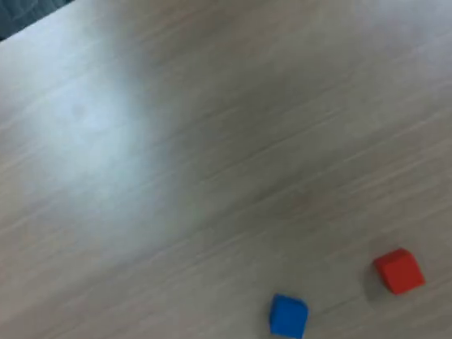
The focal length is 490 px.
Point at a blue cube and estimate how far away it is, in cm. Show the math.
Position in the image: (288, 313)
Edge pixels: (284, 336), (292, 298)
Size in pixels = √((292 - 284)² + (336 - 298)²) = 39 px
True size ≈ 3.0 cm
Depth = focal length × true size / size in pixels = 490 × 3.0 / 39 = 37.7 cm
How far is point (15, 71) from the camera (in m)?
0.424
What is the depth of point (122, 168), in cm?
42.4
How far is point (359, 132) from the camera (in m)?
0.410
